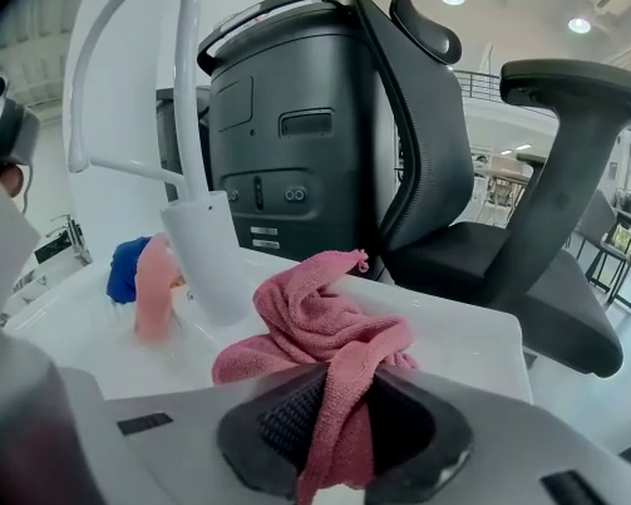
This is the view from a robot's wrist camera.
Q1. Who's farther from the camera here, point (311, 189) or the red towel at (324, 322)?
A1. Point (311, 189)

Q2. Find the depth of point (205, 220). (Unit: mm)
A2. Roughly 136 mm

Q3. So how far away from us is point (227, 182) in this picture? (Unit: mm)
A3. Roughly 546 mm

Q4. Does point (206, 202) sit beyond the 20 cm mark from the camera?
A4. Nope

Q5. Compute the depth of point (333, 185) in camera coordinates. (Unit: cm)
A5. Roughly 41.2 cm

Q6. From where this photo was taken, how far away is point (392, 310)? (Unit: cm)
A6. Roughly 13.6 cm

